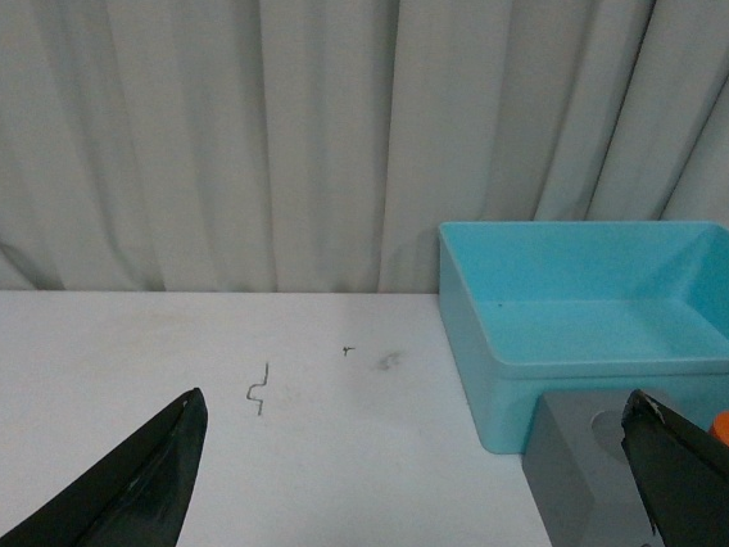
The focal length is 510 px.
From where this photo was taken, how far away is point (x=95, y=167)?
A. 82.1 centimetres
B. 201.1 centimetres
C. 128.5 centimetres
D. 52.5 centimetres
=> D
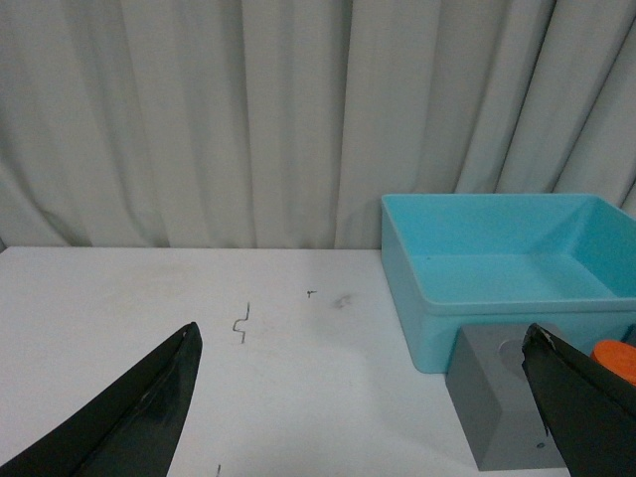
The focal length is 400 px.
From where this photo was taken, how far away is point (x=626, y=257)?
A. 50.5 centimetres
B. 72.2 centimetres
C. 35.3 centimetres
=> A
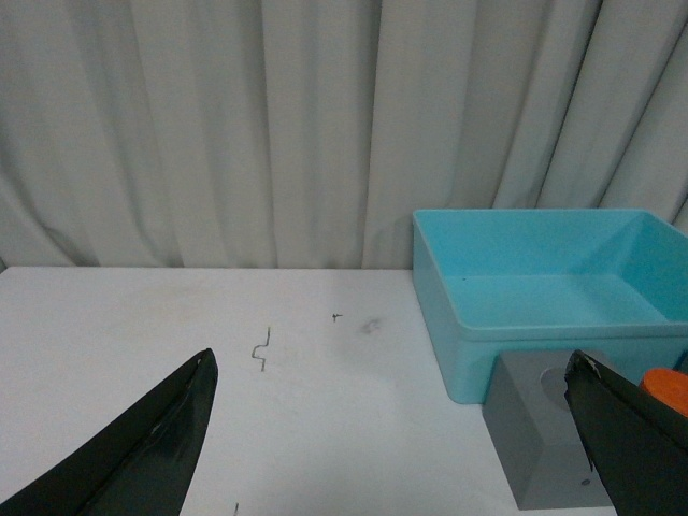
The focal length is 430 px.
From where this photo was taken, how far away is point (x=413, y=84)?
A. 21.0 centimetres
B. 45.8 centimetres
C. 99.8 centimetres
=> B
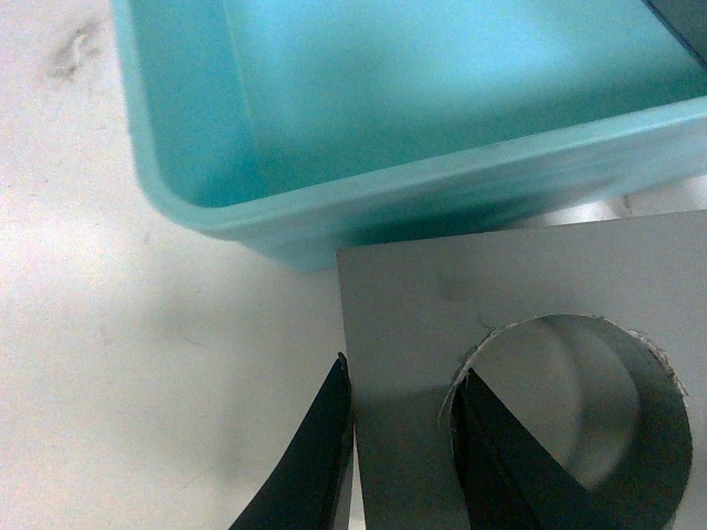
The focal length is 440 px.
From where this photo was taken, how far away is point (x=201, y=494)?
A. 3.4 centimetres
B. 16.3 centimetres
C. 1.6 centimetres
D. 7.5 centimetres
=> B
